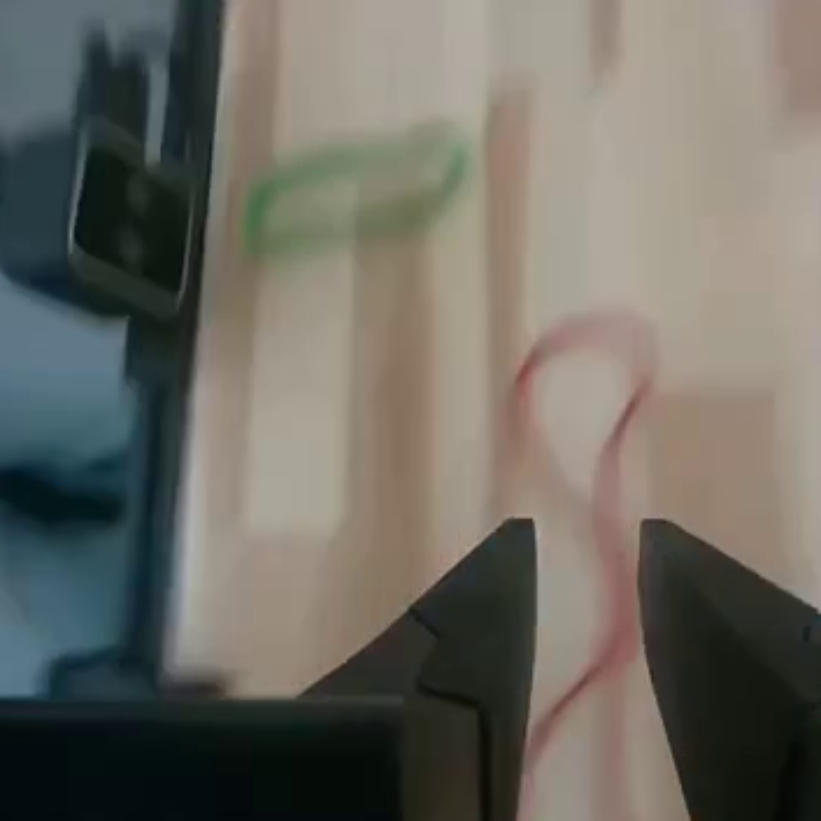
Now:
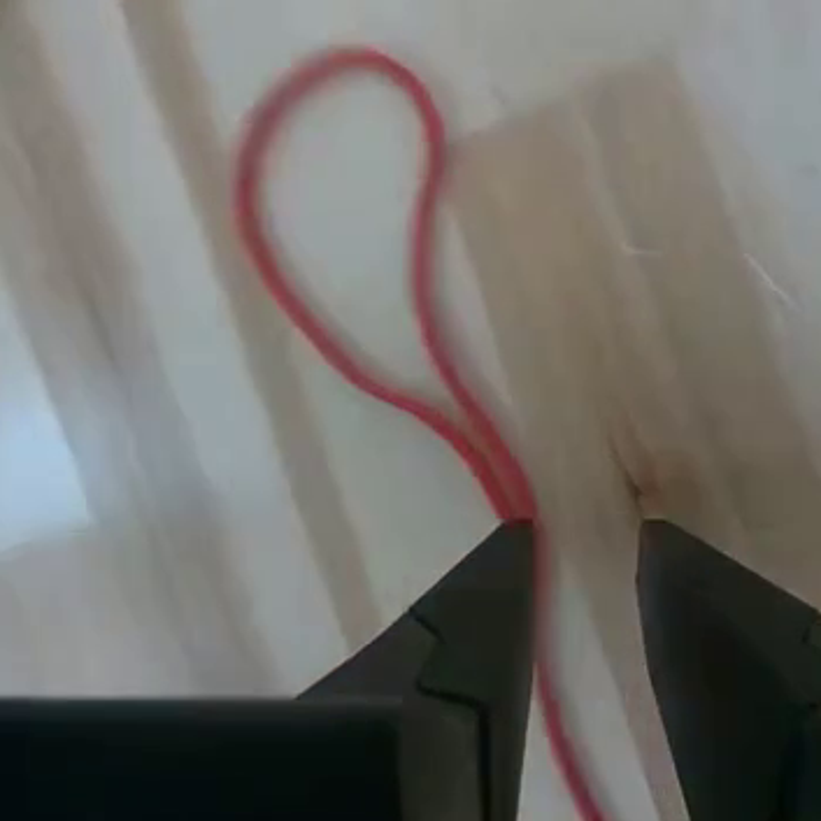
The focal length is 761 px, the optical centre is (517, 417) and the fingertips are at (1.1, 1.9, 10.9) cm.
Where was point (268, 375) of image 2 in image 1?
[496, 488]
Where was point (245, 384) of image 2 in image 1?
[479, 490]
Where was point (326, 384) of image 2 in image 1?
[531, 501]
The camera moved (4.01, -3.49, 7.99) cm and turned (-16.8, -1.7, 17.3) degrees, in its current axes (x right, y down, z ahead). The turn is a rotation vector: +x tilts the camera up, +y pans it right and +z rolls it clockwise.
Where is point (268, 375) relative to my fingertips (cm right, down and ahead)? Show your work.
Match in image 1: (496, 488)
Lens distortion: small
Corrected for the turn = (496, 488) rotated by (16.8, 1.7, -17.3) degrees = (507, 266)
Disparity in x = 507 − 268 = 239 px
Pixels from centre = 507 − 517 = -10 px
Depth = (focal length × move right − pixels from centre × move ahead) ÷ disparity = (761 × 4.01 − (-10) × 7.99) ÷ 239 = (3051.61 − (-79.9)) ÷ 239 = 3131.51 ÷ 239 = 13.1 cm
Right of the camera = (x − centre x) × depth ÷ focal length = (268 − 517) × 13.1 ÷ 761 = -4.3 cm
Down from the camera = (y − centre y) × depth ÷ focal length = (375 − 417) × 13.1 ÷ 761 = -0.7 cm
Offset = (right, down, depth) − fingertips = (-4.3, -0.7, 13.1) − (1.1, 1.9, 10.9) = (-5.4, -2.6, 2.2) cm
Between the fingers? no
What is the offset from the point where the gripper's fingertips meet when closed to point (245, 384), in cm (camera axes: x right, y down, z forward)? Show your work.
Match in image 1: (479, 490)
Lens distortion: small
Corrected for the turn = (479, 490) rotated by (16.8, 1.7, -17.3) degrees = (491, 273)
Disparity in x = 491 − 245 = 246 px
Pixels from centre = 491 − 517 = -26 px
Depth = (focal length × move right − pixels from centre × move ahead) ÷ disparity = (761 × 4.01 − (-26) × 7.99) ÷ 246 = (3051.61 − (-207.74)) ÷ 246 = 3259.35 ÷ 246 = 13.2 cm
Right of the camera = (x − centre x) × depth ÷ focal length = (245 − 517) × 13.2 ÷ 761 = -4.7 cm
Down from the camera = (y − centre y) × depth ÷ focal length = (384 − 417) × 13.2 ÷ 761 = -0.6 cm
Offset = (right, down, depth) − fingertips = (-4.7, -0.6, 13.2) − (1.1, 1.9, 10.9) = (-5.8, -2.5, 2.3) cm
Between the fingers? no
